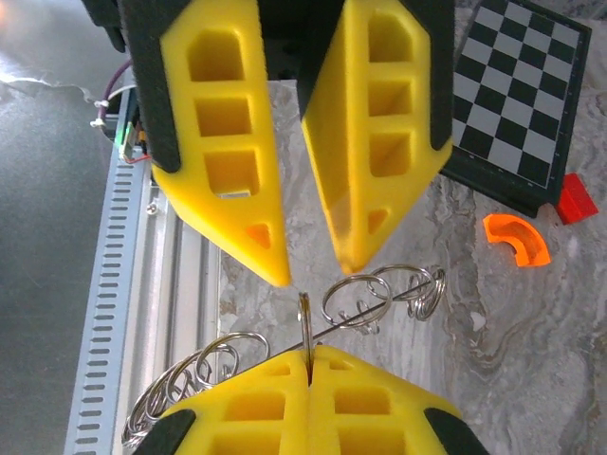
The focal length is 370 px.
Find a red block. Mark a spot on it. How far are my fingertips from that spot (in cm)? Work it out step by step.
Where the fingertips would meet: at (308, 368), depth ≈ 9.3 cm
Red block: at (576, 206), depth ≈ 46.8 cm
Forward = object depth - fingertip depth = 46.8 - 9.3 = 37.5 cm
Right of the fingertips ≈ 34.6 cm
Down from the fingertips ≈ -6.3 cm
Total distance = √(forward² + right² + down²) = √(37.5² + 34.6² + (-6.3)²) = 51.4 cm
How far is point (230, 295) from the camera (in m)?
0.396
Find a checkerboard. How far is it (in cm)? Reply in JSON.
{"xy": [522, 62], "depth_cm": 53.8}
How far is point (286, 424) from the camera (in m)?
0.060
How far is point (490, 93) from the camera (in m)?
0.505
